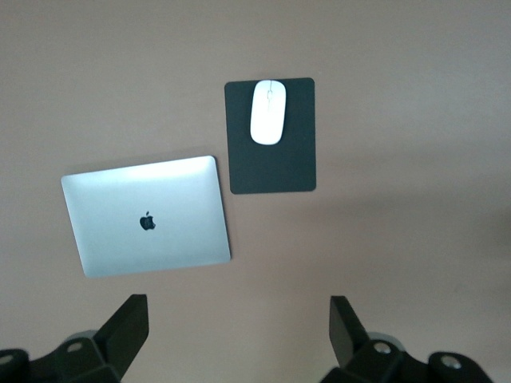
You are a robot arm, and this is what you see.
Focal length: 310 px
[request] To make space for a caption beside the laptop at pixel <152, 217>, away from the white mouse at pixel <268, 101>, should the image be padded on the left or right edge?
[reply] Left
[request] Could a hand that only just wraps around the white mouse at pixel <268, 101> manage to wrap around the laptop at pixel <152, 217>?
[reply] No
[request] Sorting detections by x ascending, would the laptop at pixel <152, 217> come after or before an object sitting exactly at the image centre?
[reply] Before
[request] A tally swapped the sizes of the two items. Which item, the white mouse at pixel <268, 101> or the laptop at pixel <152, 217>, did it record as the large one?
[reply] The white mouse
